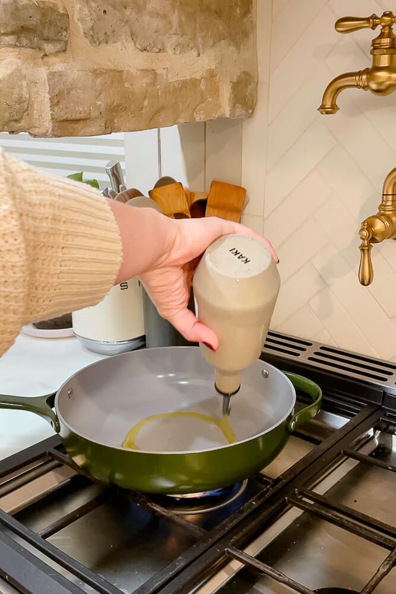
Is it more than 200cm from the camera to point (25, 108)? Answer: No
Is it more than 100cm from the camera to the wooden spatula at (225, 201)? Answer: Yes
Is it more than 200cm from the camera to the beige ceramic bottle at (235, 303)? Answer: No
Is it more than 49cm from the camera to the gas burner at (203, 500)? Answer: Yes
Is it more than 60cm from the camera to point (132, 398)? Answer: Yes
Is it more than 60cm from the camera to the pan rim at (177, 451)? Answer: Yes
